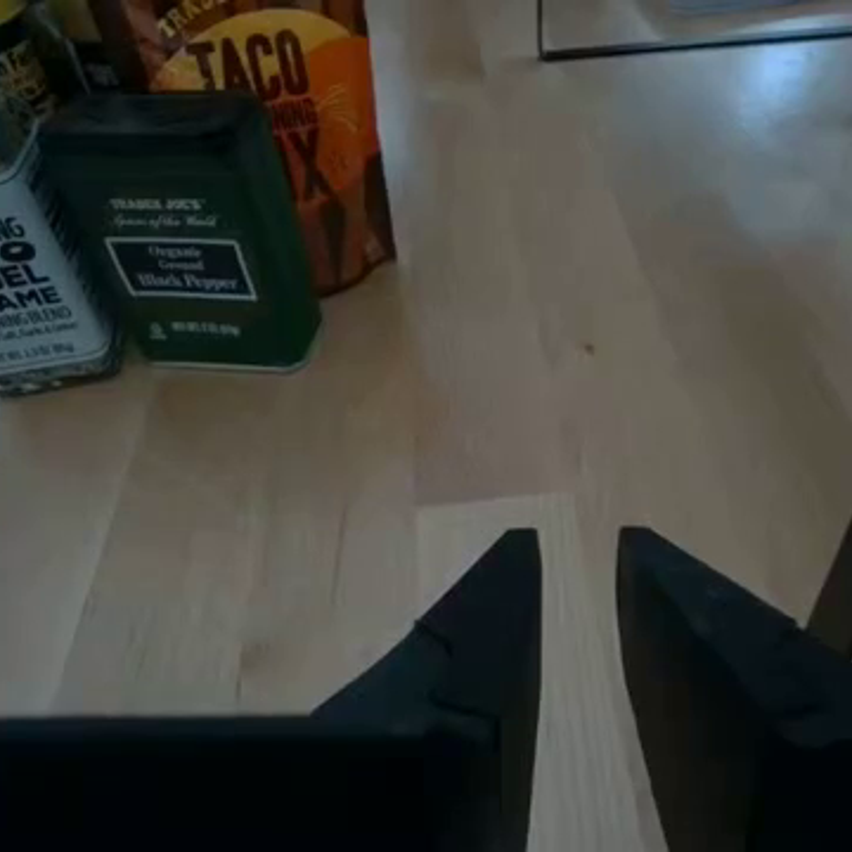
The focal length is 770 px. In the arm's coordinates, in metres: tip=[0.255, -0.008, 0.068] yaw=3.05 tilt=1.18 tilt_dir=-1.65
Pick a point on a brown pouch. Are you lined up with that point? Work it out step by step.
Brown pouch: at (280, 48)
Spot straight below the gripper: (571, 784)
Error right in the image ≈ -0.081 m
Error up in the image ≈ 0.190 m
Image right, in the arm's axes = (cos(yaw), sin(yaw)) = (cos(3.05), sin(3.05)) = (-0.996, 0.091)
Image up, in the arm's axes = (-sin(yaw), cos(yaw)) = (-0.091, -0.996)
Move = error right * image right + error up * image up = -0.081 * (-0.996, 0.091) + 0.190 * (-0.091, -0.996) = (0.063, -0.197) m
Target = tip + move = (0.255, -0.008) + (0.063, -0.197) = (0.318, -0.205) m
Distance to move = sqrt(0.063^2 + (-0.197)^2) = 0.207 m
Lined up (within 0.02 m)? 0.207 >= 0.02, so no
